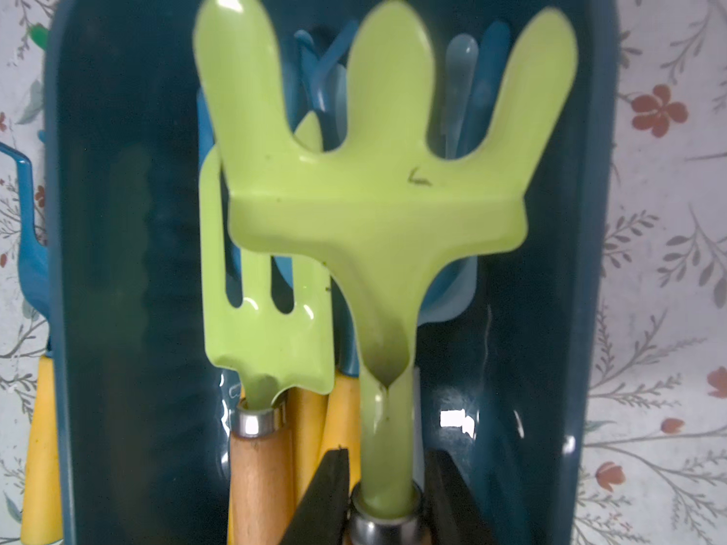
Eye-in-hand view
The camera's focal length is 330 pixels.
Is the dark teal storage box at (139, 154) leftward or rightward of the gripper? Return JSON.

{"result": "left"}

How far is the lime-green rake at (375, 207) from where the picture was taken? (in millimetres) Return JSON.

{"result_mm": 73}

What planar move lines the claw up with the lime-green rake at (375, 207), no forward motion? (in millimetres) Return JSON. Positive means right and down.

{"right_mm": -3, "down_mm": -70}

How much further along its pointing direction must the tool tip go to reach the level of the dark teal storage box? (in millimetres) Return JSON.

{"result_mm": 71}

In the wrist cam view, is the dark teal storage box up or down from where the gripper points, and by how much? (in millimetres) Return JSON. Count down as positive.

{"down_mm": -74}

